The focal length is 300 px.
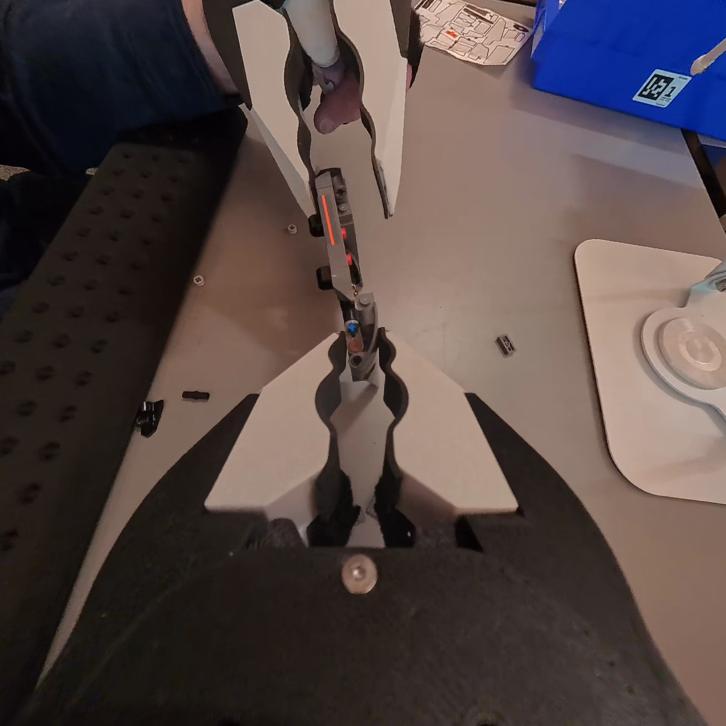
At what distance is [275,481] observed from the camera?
6.8 cm

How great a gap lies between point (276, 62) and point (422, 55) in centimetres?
36.8

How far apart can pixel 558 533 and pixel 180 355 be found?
235 millimetres

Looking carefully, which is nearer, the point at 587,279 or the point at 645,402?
the point at 645,402

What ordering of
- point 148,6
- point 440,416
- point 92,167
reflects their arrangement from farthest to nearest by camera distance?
1. point 92,167
2. point 148,6
3. point 440,416

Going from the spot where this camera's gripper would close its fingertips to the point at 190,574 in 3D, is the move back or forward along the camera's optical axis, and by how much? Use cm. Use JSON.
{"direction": "back", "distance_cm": 10.0}

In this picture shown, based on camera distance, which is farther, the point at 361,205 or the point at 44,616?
the point at 361,205

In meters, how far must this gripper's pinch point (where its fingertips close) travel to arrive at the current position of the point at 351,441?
0.088

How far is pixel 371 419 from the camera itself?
214 mm

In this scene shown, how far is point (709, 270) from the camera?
291mm

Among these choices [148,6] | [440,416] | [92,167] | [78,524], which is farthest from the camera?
[92,167]

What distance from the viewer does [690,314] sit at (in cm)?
26.3

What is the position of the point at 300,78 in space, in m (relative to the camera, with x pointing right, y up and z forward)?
(-0.033, 0.149, 0.160)

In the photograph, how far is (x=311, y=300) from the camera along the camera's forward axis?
0.804 ft

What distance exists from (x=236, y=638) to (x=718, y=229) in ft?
1.669

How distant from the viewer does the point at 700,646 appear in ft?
0.594

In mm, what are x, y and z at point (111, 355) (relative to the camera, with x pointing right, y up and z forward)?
(-158, 5, 192)

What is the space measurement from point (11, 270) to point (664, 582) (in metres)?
0.508

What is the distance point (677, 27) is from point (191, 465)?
55.6 cm

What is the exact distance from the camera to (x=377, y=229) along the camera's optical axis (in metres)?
0.278

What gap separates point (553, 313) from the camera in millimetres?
262

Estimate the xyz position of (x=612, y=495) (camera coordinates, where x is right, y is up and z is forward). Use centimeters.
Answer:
(17.2, -9.1, 21.0)

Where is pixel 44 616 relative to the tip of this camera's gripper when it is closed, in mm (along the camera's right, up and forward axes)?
(-160, -142, 0)

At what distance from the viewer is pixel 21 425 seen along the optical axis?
0.173m

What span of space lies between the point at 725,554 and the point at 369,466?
0.241 meters

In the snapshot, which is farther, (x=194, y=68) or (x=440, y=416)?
(x=194, y=68)

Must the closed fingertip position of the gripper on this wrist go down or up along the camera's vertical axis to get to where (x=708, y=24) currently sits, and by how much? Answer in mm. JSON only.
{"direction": "up", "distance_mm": 315}
